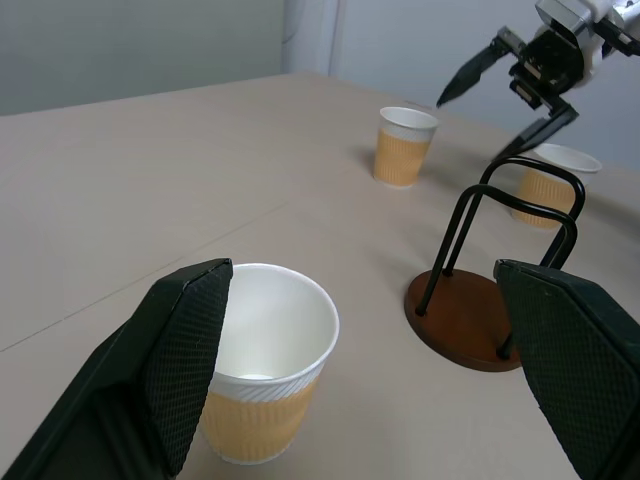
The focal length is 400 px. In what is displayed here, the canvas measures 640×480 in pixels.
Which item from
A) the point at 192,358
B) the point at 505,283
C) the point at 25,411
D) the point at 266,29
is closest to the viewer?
the point at 192,358

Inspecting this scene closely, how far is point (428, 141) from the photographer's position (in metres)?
0.46

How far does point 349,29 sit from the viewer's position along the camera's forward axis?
0.96 m

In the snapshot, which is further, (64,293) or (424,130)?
(424,130)

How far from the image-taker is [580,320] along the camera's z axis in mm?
70

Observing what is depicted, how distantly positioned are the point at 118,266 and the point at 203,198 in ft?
0.40

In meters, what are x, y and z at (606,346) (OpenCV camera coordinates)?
(0.047, 0.017, 0.063)

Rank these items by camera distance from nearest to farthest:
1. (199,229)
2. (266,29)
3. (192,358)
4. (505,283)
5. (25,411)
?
1. (192,358)
2. (505,283)
3. (25,411)
4. (199,229)
5. (266,29)

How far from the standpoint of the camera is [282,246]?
0.36 metres

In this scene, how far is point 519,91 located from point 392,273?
8.48 inches

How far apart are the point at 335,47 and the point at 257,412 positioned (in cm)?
101.6

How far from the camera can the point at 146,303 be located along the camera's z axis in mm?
72

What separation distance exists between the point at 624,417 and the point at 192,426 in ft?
0.25

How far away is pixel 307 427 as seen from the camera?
0.748 ft

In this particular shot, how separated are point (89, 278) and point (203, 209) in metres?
0.13

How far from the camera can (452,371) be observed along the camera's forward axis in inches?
10.49

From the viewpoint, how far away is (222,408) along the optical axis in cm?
16.6

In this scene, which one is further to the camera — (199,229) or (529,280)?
(199,229)

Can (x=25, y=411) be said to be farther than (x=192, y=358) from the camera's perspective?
Yes

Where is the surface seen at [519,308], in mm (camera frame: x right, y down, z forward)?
(47, 16, 92)

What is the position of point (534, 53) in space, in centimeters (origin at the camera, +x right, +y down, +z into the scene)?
(18.7, -16.3, 33.7)

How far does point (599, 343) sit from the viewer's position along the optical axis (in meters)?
0.07

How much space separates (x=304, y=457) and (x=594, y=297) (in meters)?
0.19
